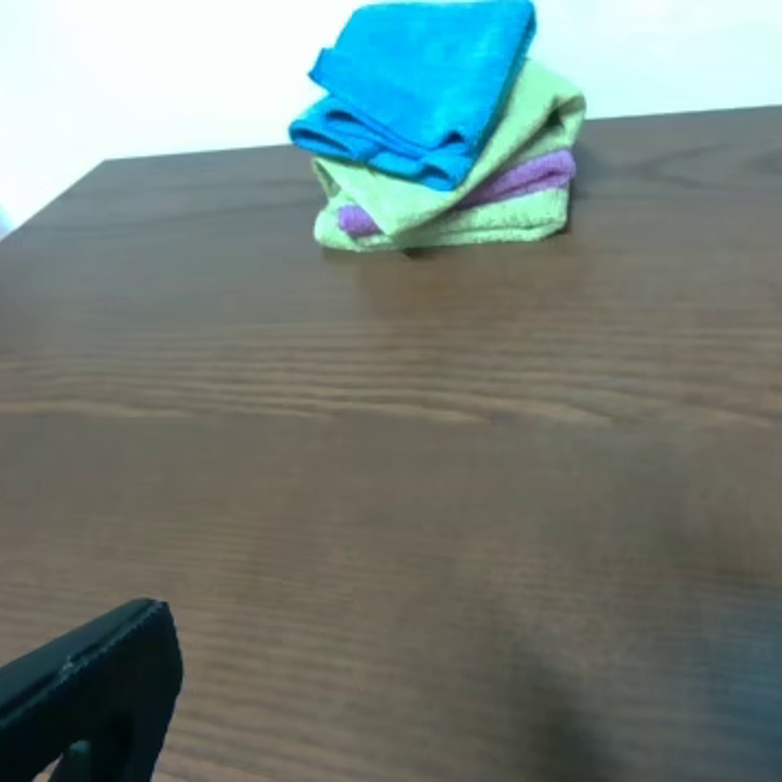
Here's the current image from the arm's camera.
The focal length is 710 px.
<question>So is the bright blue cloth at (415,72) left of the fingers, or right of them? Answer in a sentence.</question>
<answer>To center on the bright blue cloth at (415,72), the arm must translate left.</answer>
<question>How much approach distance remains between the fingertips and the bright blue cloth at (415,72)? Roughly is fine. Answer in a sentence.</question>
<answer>Moving straight along its axis, the tool tip reaches the level of the bright blue cloth at (415,72) after 40 centimeters.</answer>
